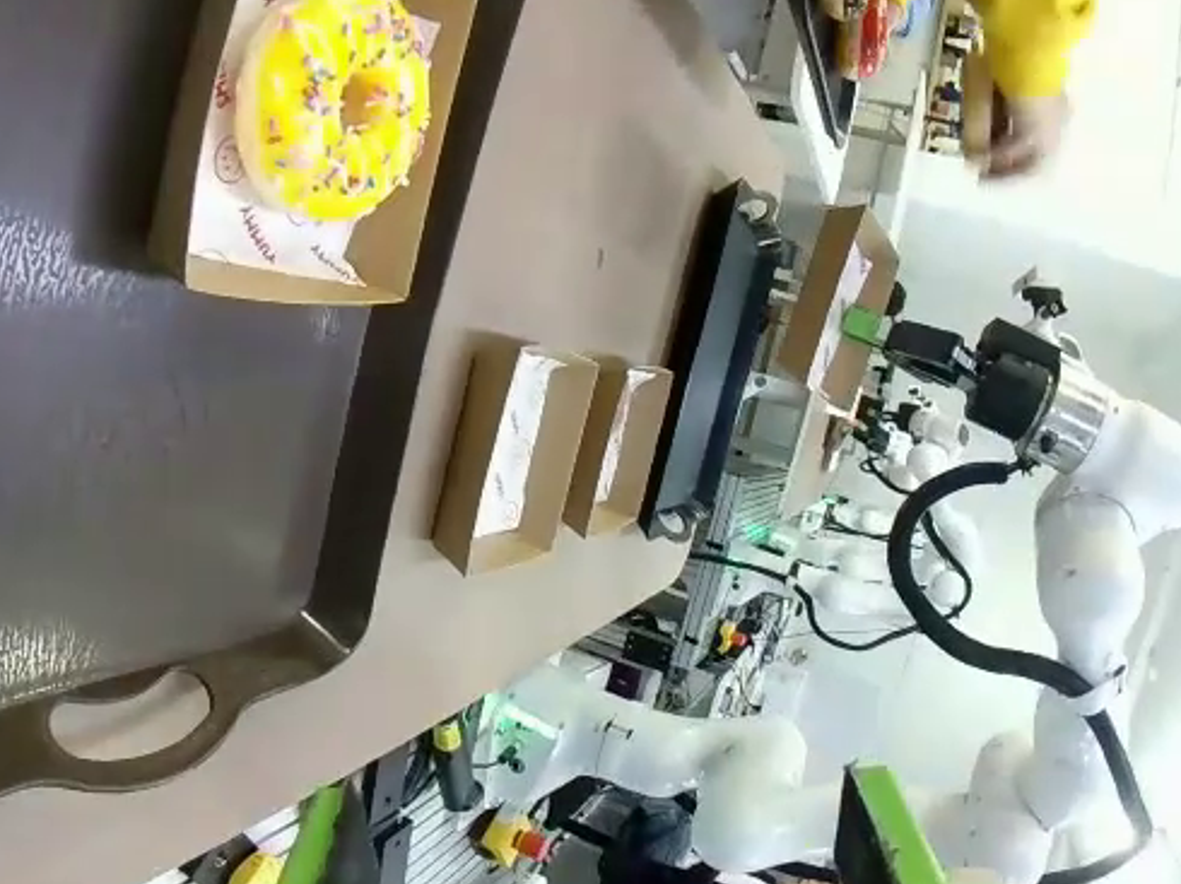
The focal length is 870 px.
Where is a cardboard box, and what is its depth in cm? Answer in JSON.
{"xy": [586, 514], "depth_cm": 69.2}
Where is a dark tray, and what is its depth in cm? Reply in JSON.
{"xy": [121, 478], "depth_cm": 28.2}
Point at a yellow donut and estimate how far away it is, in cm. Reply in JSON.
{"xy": [336, 68], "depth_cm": 26.3}
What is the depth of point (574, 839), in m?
3.850
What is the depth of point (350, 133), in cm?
29.2
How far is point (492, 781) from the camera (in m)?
1.092
